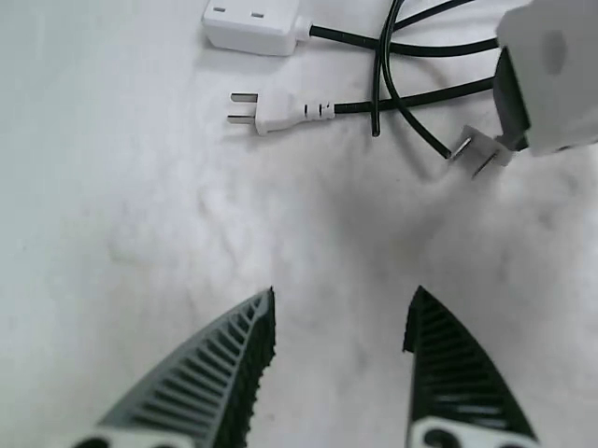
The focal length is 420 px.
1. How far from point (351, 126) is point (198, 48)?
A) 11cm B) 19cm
A) 11cm
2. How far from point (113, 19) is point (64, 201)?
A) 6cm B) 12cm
B) 12cm
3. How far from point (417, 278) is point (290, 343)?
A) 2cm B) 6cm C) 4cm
B) 6cm
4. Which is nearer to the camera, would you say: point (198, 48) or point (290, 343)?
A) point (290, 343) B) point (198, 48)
A) point (290, 343)
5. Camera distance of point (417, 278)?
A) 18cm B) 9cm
A) 18cm
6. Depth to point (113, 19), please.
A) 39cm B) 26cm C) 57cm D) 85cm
B) 26cm
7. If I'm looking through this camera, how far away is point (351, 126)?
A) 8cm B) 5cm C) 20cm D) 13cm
C) 20cm
